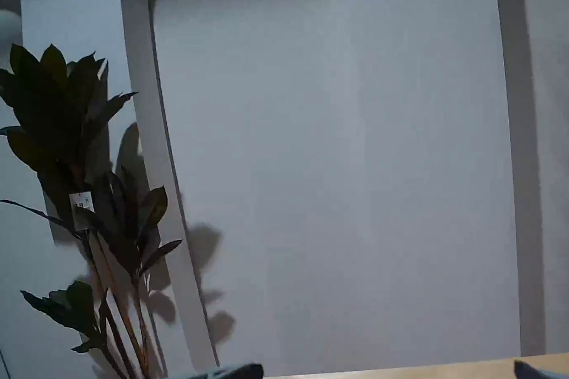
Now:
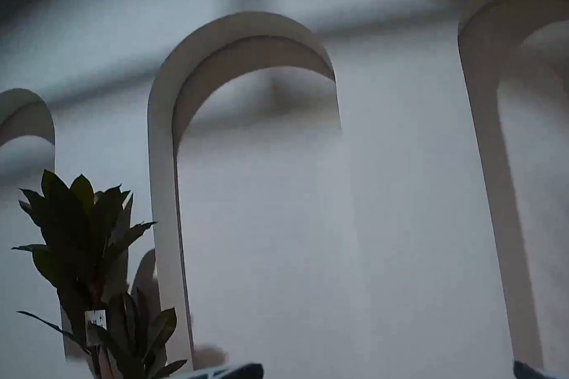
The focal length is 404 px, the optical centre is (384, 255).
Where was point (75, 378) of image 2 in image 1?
[67, 263]
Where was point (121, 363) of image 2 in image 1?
[113, 246]
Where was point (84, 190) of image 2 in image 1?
[56, 62]
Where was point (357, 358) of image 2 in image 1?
[356, 237]
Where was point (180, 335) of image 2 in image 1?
[172, 215]
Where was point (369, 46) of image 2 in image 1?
out of view
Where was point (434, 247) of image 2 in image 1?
[443, 122]
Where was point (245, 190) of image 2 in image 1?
[231, 54]
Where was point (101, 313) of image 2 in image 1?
[87, 195]
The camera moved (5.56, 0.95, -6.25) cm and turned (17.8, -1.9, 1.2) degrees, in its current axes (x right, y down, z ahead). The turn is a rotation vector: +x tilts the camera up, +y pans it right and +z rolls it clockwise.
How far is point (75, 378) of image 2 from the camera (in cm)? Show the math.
Match in image 1: (67, 263)
Lens distortion: too large to triangulate
Estimated depth ≈ 152.3 cm
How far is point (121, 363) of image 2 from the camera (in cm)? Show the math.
Match in image 1: (113, 246)
Lens distortion: too large to triangulate
Estimated depth ≈ 137.6 cm
